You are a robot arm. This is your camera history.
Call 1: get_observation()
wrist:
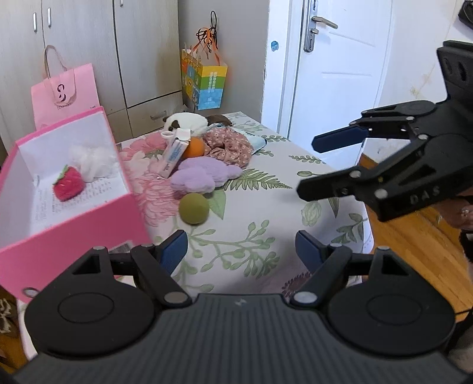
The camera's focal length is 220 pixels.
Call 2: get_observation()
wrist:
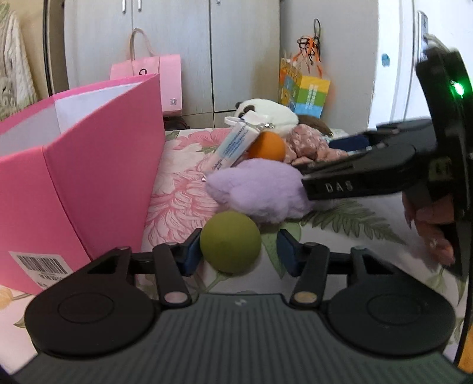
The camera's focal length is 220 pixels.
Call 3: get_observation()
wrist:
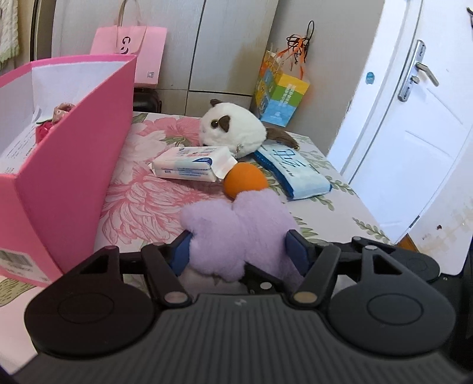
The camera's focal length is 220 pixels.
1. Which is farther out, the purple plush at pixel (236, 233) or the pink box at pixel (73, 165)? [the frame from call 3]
purple plush
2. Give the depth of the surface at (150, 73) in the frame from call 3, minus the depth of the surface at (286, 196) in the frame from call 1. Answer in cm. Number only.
38.6
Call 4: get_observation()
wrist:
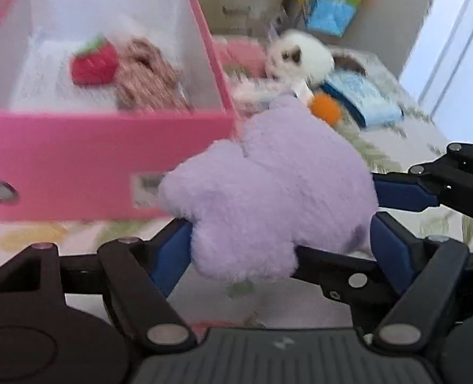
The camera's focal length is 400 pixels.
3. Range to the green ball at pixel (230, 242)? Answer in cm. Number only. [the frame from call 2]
11.6
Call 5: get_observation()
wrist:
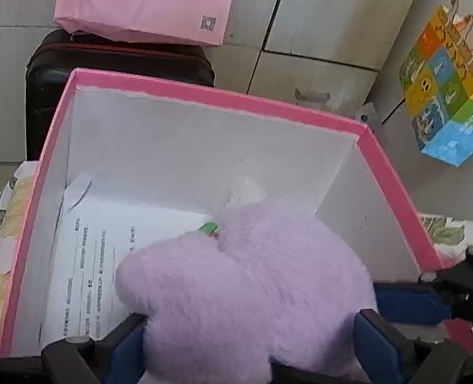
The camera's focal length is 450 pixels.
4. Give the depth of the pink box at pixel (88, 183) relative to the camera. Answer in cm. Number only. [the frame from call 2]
8.4
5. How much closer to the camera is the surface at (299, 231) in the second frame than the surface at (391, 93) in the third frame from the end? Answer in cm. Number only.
32.1
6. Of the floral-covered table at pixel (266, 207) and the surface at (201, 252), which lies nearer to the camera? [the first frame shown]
surface at (201, 252)
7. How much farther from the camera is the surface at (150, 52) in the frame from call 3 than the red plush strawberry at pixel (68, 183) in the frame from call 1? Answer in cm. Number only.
41.3
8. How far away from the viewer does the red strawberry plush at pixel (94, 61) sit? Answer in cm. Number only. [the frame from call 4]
39.0
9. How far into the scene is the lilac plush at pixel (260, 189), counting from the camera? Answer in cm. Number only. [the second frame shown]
15.1
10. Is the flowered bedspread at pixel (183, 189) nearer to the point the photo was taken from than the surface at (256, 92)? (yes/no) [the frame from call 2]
Yes.
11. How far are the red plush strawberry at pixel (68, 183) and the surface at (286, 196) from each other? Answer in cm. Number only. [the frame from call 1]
35.8
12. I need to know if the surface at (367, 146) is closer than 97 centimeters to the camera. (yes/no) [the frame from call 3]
Yes.
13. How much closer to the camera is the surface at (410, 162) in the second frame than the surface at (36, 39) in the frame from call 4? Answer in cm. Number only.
33.3
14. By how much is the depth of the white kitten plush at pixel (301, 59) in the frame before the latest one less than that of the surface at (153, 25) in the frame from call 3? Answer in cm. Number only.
27.0
